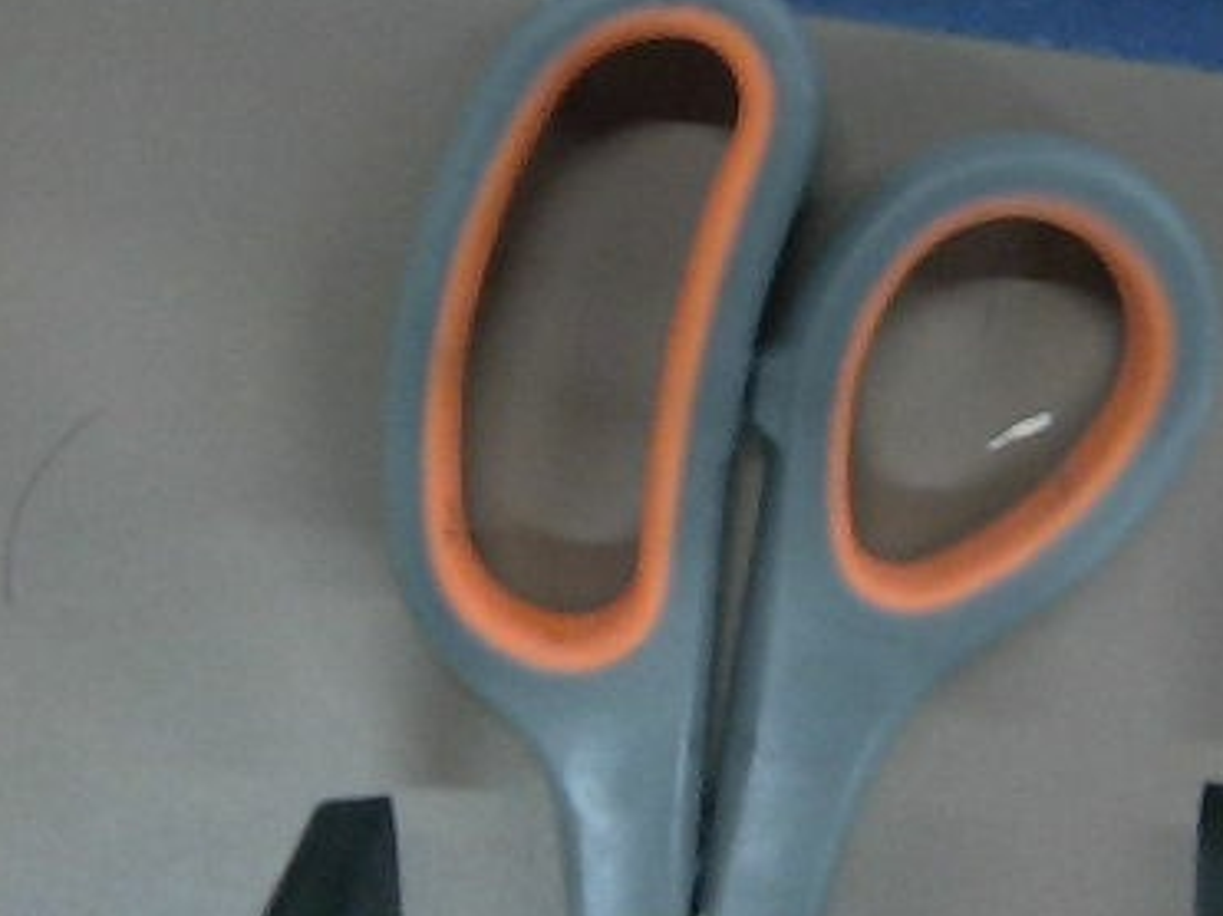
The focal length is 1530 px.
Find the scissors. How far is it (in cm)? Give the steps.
Pixel: (703, 871)
Opposite edges: (404, 302), (940, 674)
Size in the image = √((940 - 404)² + (674 - 302)²) = 652 px
Physical size ≈ 6.6 cm
Depth = focal length · physical size / size in the image = 1530 · 6.6 / 652 = 15.5 cm
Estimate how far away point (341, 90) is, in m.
0.150
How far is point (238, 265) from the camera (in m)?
0.152
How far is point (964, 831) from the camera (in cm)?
16.4
